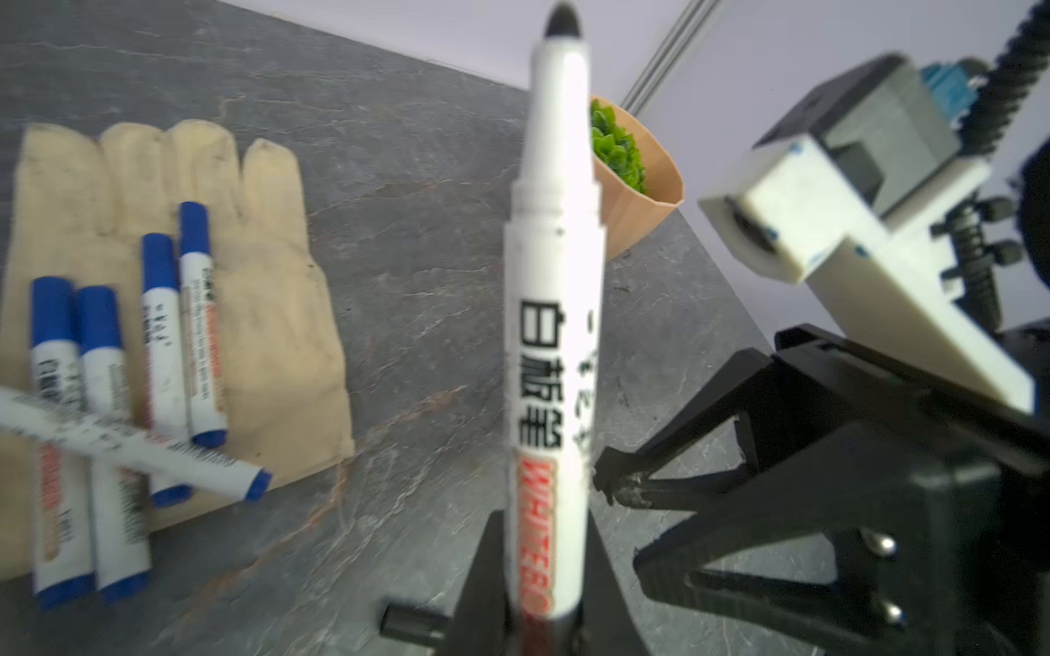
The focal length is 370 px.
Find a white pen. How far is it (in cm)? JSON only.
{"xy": [552, 233], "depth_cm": 4.5}
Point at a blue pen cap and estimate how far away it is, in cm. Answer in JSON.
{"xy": [100, 320], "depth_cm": 18.1}
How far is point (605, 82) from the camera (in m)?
0.682
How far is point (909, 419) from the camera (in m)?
0.095
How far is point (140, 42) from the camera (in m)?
0.284
